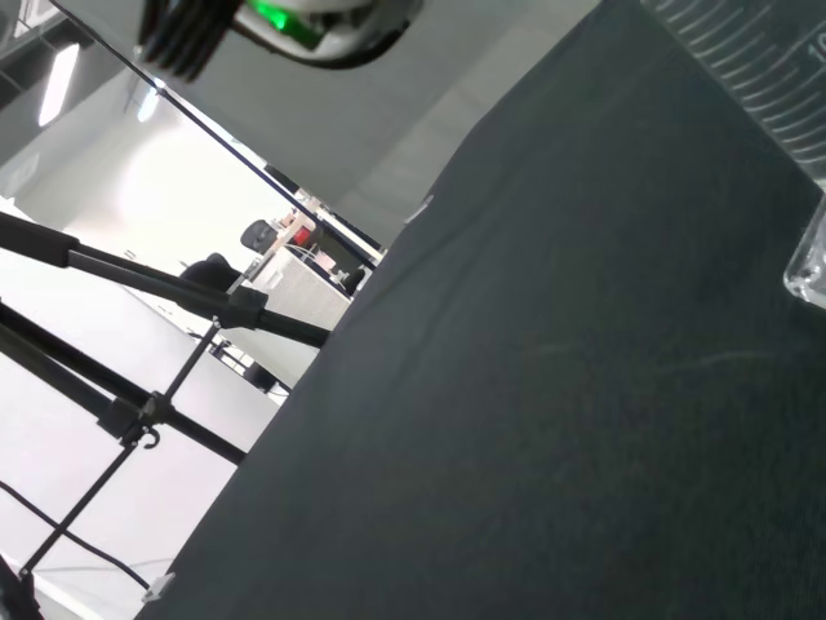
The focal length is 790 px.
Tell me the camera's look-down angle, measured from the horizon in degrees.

around 11 degrees

